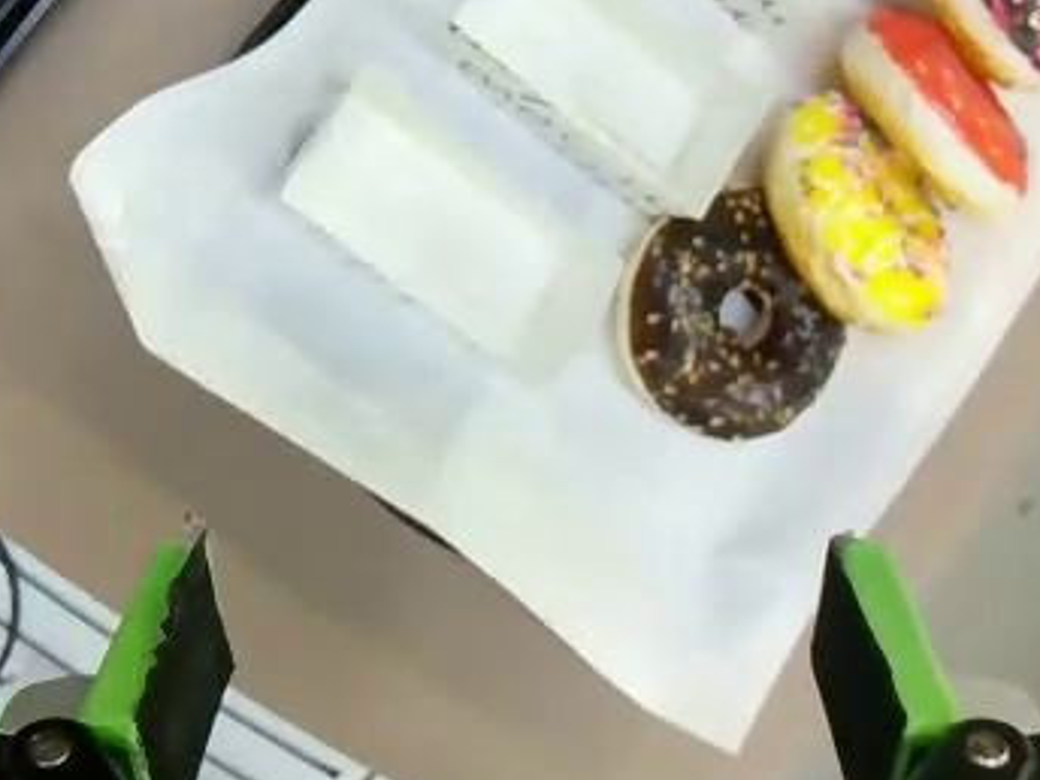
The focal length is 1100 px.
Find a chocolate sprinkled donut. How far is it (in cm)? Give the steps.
Pixel: (727, 337)
Opposite edges: (637, 374), (799, 281)
Span in pixels = sqrt((799 - 637)**2 + (374 - 281)**2) = 187 px
Physical span ~ 6.9 cm
Distance = focal length * physical span / span in pixels = 1100 * 6.9 / 187 = 40.6 cm
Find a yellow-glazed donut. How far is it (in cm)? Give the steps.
Pixel: (854, 216)
Opposite edges: (802, 107), (911, 326)
Span in pixels = sqrt((911 - 802)**2 + (326 - 107)**2) = 245 px
Physical span ~ 8.7 cm
Distance = focal length * physical span / span in pixels = 1100 * 8.7 / 245 = 39.1 cm
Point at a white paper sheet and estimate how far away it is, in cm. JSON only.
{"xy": [666, 548], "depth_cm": 39.7}
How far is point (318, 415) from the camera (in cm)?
36.3
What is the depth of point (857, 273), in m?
0.36
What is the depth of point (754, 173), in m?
0.39
